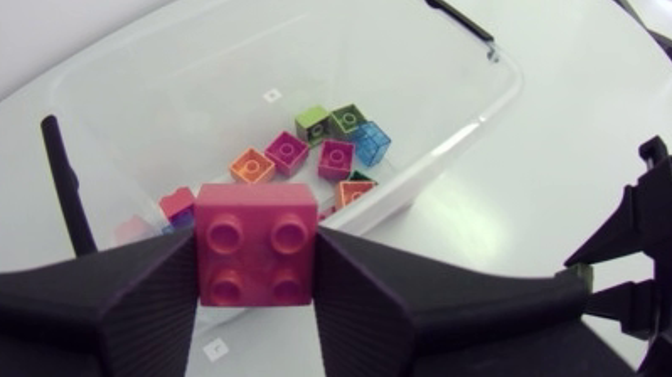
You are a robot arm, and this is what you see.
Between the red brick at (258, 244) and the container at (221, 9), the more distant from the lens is the container.
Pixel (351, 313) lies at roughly 3 inches from the camera.
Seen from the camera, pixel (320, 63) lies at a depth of 14 inches.
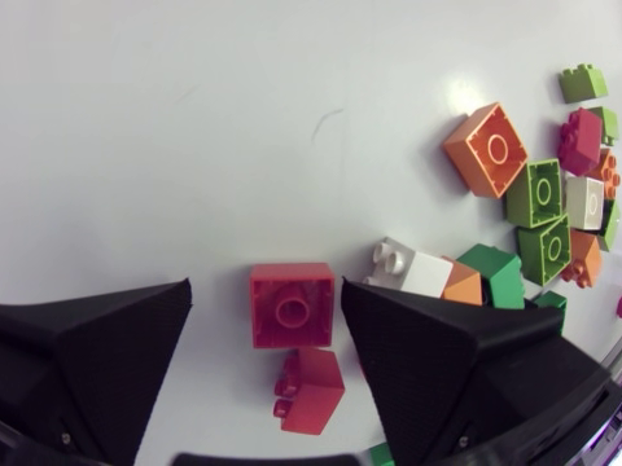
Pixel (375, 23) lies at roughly 5 inches from the camera.
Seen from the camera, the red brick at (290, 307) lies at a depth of 5 inches.
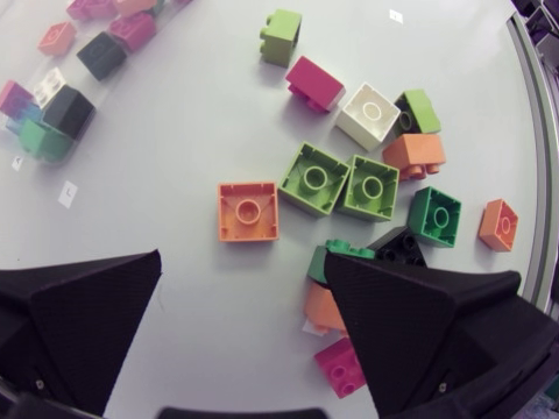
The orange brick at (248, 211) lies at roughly 6 inches from the camera.
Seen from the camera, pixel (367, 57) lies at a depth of 7 inches.
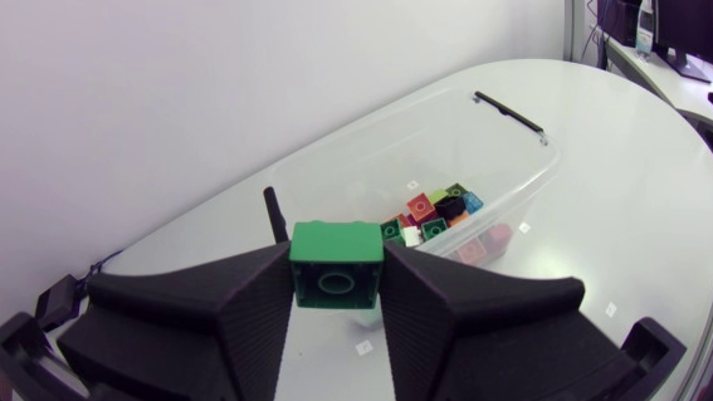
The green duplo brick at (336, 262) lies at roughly 4 inches from the camera.
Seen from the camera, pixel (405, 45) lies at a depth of 25 inches.
